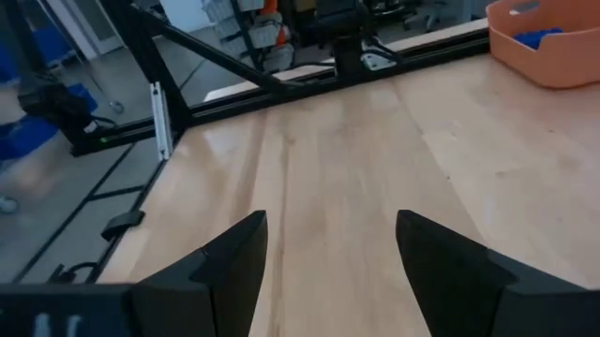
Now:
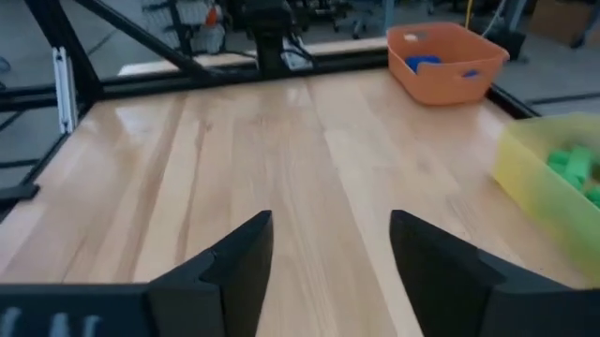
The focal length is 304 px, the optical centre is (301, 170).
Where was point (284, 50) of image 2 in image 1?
[363, 51]
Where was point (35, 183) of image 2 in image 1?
[140, 209]
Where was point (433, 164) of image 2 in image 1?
[583, 161]
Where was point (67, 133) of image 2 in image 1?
[164, 160]
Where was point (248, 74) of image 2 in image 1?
[327, 82]
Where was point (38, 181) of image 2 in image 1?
[143, 207]
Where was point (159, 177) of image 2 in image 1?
[249, 197]
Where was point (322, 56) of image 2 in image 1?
[408, 51]
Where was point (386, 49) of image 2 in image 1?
[485, 30]
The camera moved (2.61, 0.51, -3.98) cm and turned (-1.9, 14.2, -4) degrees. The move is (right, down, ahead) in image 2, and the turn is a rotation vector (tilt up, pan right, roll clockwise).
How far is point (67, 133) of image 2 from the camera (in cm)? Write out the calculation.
In image 1: (164, 160)
Lens distortion: small
With the camera's turn undone = (164, 160) rotated by (1.9, -14.2, 4) degrees = (61, 133)
Disparity in x = 61 - 67 = -6 px, too small to triangulate
Estimated depth ≈ 50.9 cm
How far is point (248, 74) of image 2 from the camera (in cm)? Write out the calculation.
In image 1: (327, 82)
Lens distortion: small
With the camera's turn undone = (327, 82) rotated by (1.9, -14.2, 4) degrees = (258, 70)
Disparity in x = 258 - 248 = 10 px
Pixels from centre = 258 - 301 = -43 px
Depth = (focal length * move right - pixels from centre * move ahead) / disparity = (304 * 2.61 - (-43) * (-3.98)) / 10 = (793.44 - 171.14) / 10 = 622.3 / 10 = 62.2 cm
